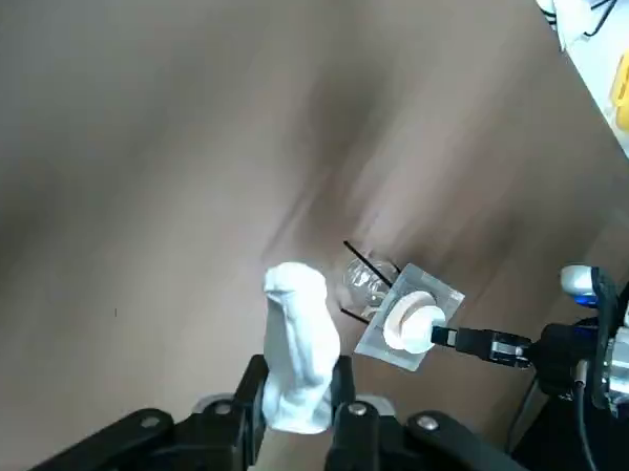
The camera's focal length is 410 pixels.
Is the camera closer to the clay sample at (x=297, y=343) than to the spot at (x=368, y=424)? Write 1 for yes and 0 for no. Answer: 0
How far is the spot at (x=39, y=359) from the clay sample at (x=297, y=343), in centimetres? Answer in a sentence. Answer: A string stretched from the spot at (x=39, y=359) to the clay sample at (x=297, y=343) would measure 43.0 cm.
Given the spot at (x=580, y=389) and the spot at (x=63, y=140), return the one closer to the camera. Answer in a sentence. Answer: Comparing how far the spot at (x=580, y=389) and the spot at (x=63, y=140) are from the camera, the nearer is the spot at (x=580, y=389).
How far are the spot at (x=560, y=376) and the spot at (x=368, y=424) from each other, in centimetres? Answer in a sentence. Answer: From the spot at (x=560, y=376) to the spot at (x=368, y=424) it is 33.5 cm.
